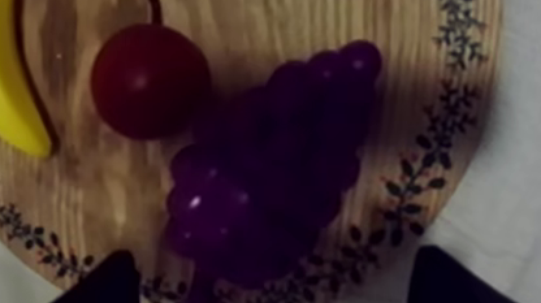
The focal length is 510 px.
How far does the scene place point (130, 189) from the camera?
0.26m

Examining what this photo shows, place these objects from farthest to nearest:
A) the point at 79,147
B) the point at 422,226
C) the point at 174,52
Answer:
the point at 79,147, the point at 422,226, the point at 174,52

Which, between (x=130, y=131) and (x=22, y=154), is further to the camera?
(x=22, y=154)

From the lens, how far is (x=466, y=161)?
219 mm

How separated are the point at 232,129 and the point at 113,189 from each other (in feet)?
0.30

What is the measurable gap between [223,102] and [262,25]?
0.04m

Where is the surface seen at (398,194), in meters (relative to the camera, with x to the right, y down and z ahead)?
(0.060, 0.020, 0.232)

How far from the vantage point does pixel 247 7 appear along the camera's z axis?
0.751 feet

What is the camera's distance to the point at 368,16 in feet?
0.72

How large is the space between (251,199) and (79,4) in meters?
0.14

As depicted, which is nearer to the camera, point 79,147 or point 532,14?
point 532,14

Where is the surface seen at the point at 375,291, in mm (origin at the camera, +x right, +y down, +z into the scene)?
(56, 75, 257)

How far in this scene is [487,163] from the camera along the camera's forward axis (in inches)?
9.07

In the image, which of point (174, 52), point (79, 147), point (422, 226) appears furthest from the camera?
point (79, 147)

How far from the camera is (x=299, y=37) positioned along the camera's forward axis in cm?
22.7

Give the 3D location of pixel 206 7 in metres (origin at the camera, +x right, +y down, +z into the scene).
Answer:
(-0.031, -0.069, 0.232)

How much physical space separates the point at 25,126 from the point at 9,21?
5.7 cm

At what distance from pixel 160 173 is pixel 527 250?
19.8 centimetres

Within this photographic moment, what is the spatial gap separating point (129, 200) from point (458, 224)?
17.3 centimetres

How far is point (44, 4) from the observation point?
24.6 centimetres

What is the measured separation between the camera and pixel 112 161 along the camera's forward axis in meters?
0.26

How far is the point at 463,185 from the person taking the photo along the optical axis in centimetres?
23.6

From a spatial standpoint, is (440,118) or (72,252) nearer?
(440,118)
